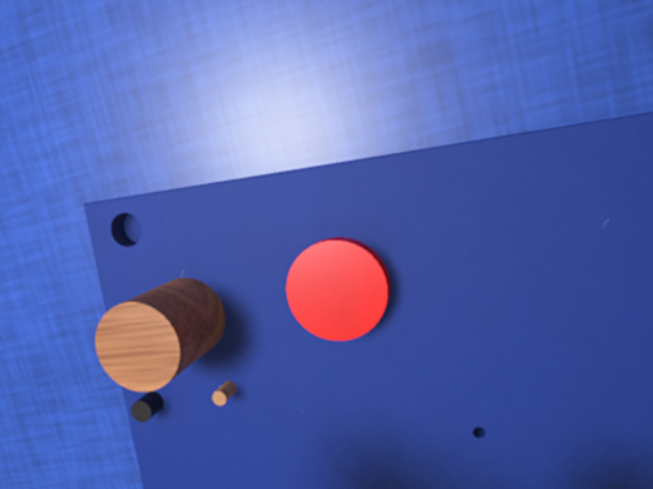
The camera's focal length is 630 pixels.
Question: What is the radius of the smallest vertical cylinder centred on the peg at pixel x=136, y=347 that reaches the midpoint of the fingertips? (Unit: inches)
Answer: 3 inches

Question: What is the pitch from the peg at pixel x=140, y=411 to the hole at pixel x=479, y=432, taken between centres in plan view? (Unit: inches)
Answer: 5 inches

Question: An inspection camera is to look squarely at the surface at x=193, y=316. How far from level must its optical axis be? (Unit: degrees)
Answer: 0°

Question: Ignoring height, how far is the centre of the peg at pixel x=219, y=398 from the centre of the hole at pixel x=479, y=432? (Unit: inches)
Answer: 4 inches

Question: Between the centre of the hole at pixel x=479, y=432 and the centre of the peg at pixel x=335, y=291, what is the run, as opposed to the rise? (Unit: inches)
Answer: 3 inches

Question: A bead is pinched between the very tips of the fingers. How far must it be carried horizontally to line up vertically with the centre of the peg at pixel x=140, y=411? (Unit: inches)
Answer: 3 inches

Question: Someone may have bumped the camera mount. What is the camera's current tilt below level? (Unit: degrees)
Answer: 76°

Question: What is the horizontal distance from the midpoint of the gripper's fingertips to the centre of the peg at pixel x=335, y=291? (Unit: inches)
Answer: 2 inches

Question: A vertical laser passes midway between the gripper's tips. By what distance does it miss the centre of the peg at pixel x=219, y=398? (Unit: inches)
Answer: 2 inches

